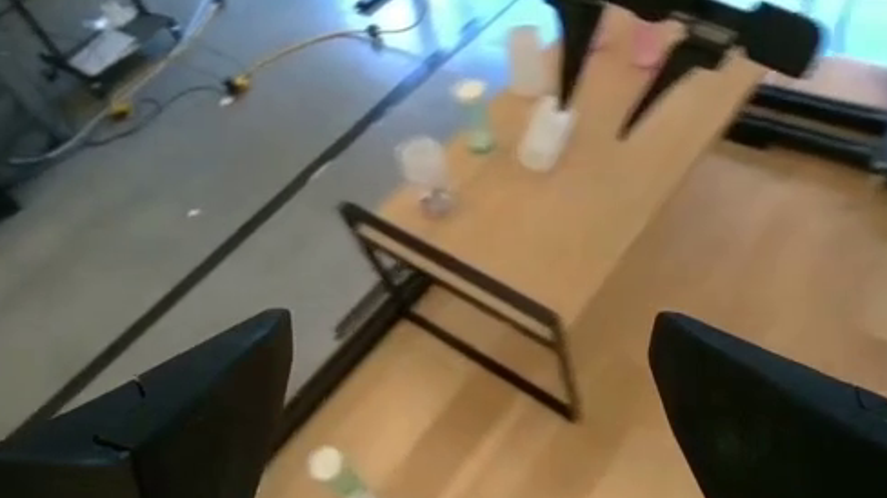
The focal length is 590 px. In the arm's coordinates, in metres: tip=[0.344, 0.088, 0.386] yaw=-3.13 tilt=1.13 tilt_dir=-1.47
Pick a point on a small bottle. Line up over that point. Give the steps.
Small bottle: pixel (471, 89)
Spot straight below the gripper: below the image
Offset right in the image ~ 0.000 m
Offset up in the image ~ 0.362 m
Image right, in the arm's axes = (cos(yaw), sin(yaw)) = (cos(-3.13), sin(-3.13)) = (-1.000, -0.012)
Image up, in the arm's axes = (-sin(yaw), cos(yaw)) = (0.012, -1.000)
Move = offset right * image right + offset up * image up = 0.000 * (-1.000, -0.012) + 0.362 * (0.012, -1.000) = (0.004, -0.362) m
Target = tip + move = (0.344, 0.088) + (0.004, -0.362) = (0.348, -0.274) m
Length of the move = sqrt(0.004**2 + (-0.362)**2) = 0.362 m
Lined up before moving (within 0.02 m)? 0.362 >= 0.02, so no
